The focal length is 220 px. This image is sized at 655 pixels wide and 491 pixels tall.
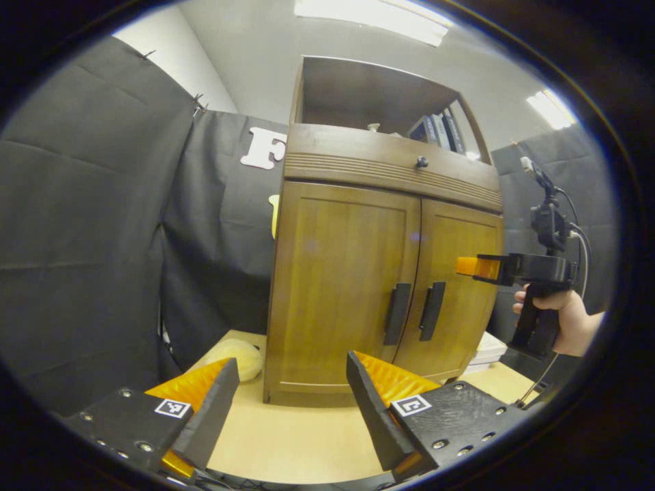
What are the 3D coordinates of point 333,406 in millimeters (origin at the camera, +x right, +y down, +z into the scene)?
(35, 385, 344)

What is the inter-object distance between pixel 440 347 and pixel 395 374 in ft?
1.089

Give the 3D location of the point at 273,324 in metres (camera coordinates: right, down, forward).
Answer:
(-0.077, 0.135, 0.298)

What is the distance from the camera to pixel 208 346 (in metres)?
0.724

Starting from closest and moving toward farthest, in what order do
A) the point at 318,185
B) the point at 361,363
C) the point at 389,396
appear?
the point at 389,396 < the point at 361,363 < the point at 318,185

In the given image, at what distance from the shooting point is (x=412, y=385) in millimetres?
84

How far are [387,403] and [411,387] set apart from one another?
0.019 m

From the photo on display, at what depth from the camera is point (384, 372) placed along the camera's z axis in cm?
10.1

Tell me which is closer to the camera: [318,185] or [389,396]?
[389,396]

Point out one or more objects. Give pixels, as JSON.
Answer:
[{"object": "brown wooden shoe cabinet", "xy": [379, 272]}, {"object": "round knob", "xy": [421, 162]}]

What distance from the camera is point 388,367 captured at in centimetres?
10.6

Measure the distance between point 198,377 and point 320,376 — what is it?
292 mm

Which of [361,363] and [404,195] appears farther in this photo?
[404,195]

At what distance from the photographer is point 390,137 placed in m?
0.307

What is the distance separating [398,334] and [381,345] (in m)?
0.040

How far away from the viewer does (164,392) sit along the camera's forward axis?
5.8cm

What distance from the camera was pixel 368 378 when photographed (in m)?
0.096

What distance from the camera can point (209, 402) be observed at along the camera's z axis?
2.45 inches
